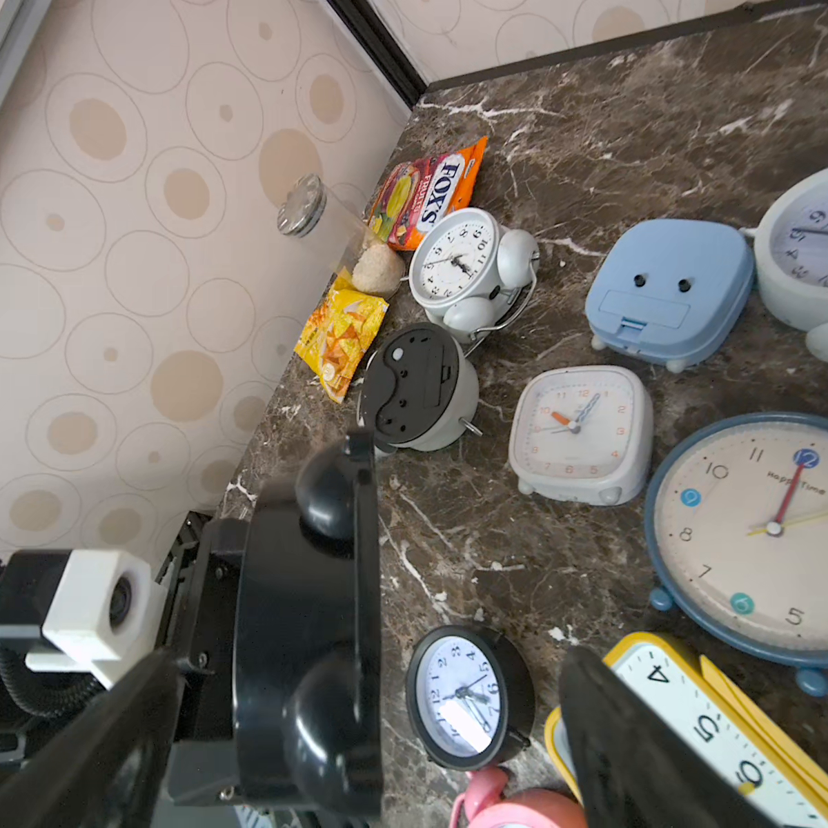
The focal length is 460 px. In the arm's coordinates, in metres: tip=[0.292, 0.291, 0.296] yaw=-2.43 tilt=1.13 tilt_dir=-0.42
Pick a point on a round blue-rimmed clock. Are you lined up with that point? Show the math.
Round blue-rimmed clock: pixel (798, 530)
Where the gripper would land if it went straight down: (670, 683)
Error right in the image ≈ 0.079 m
Error up in the image ≈ 0.067 m
Image right, in the arm's axes = (cos(yaw), sin(yaw)) = (cos(-2.43), sin(-2.43)) = (-0.757, -0.653)
Image up, in the arm's axes = (-sin(yaw), cos(yaw)) = (0.653, -0.757)
Move = error right × image right + error up × image up = 0.079 × (-0.757, -0.653) + 0.067 × (0.653, -0.757) = (-0.016, -0.102) m
Goal = tip + move = (0.292, 0.291) + (-0.016, -0.102) = (0.276, 0.189) m
Length of the move = √((-0.016)² + (-0.102)²) = 0.103 m
Lined up (within 0.02 m)? 0.103 ≥ 0.02, so no
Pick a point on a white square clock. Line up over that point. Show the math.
White square clock: pixel (582, 429)
Where the gripper would land if it went straight down: (670, 683)
Error right in the image ≈ -0.014 m
Error up in the image ≈ 0.151 m
Image right, in the arm's axes = (cos(yaw), sin(yaw)) = (cos(-2.43), sin(-2.43)) = (-0.757, -0.653)
Image up, in the arm's axes = (-sin(yaw), cos(yaw)) = (0.653, -0.757)
Move = error right × image right + error up × image up = -0.014 × (-0.757, -0.653) + 0.151 × (0.653, -0.757) = (0.109, -0.105) m
Goal = tip + move = (0.292, 0.291) + (0.109, -0.105) = (0.401, 0.186) m
Length of the move = √(0.109² + (-0.105)²) = 0.151 m
Lined up before the move (within 0.02 m)? 0.151 ≥ 0.02, so no
